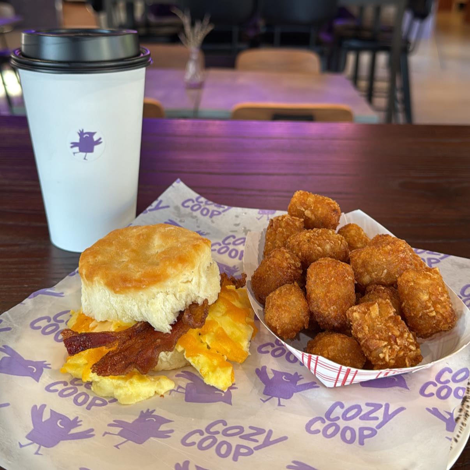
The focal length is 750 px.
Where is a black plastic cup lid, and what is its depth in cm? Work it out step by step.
Pixel: (79, 52)
Edge pixels: (11, 53), (148, 52)
Size in pixels = sqrt((148 - 11)**2 + (53 - 52)**2) = 137 px
Real size ~ 8.4 cm
Depth = focal length * real size / size in pixels = 750 * 8.4 / 137 = 46.0 cm
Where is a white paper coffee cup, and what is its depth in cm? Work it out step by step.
Pixel: (85, 143)
Edge pixels: (77, 36), (87, 246)
Size in pixels = sqrt((87 - 77)**2 + (246 - 36)**2) = 210 px
Real size ~ 13.8 cm
Depth = focal length * real size / size in pixels = 750 * 13.8 / 210 = 49.3 cm
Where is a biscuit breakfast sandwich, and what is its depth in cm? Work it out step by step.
Pixel: (155, 314)
Edge pixels: (62, 333), (245, 294)
Size in pixels = sqrt((245 - 62)**2 + (333 - 294)**2) = 187 px
Real size ~ 10.6 cm
Depth = focal length * real size / size in pixels = 750 * 10.6 / 187 = 42.5 cm
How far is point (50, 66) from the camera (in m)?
0.455
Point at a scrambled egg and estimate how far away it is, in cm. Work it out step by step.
Pixel: (193, 345)
Edge pixels: (62, 371), (255, 329)
Size in pixels = sqrt((255 - 62)**2 + (371 - 329)**2) = 198 px
Real size ~ 11.2 cm
Depth = focal length * real size / size in pixels = 750 * 11.2 / 198 = 42.4 cm
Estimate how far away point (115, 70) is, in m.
0.467
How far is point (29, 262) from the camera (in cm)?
51.9
